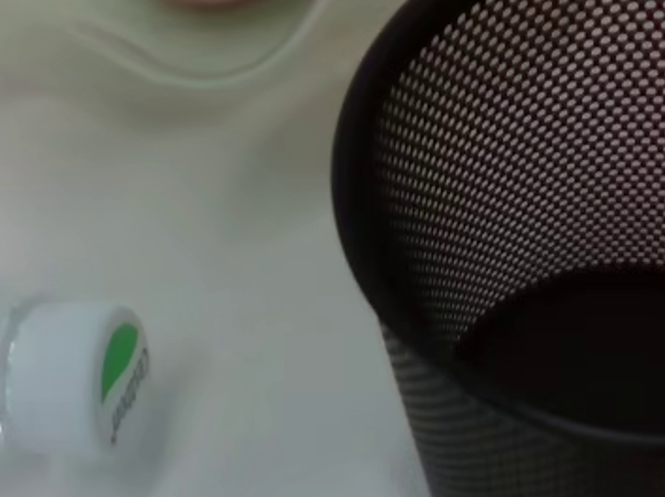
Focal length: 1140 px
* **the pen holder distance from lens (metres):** 0.235
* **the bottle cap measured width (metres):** 0.027
